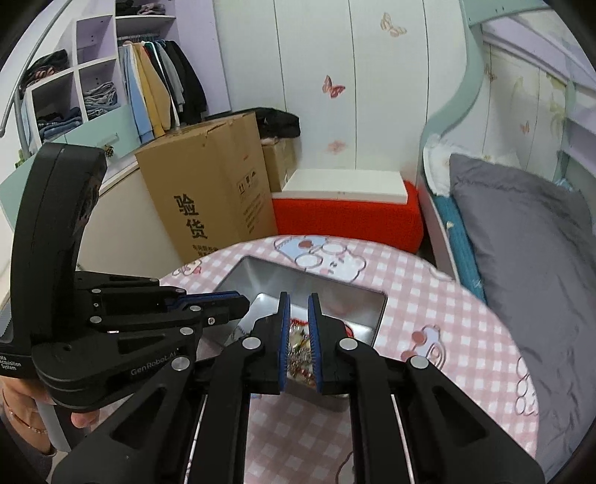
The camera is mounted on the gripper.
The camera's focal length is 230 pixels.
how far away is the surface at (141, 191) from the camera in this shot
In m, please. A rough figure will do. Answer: around 0.83 m
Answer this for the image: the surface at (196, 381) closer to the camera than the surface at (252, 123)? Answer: yes
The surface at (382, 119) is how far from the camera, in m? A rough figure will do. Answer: around 1.06 m
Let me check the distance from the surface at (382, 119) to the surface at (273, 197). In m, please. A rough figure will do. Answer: around 0.74 m
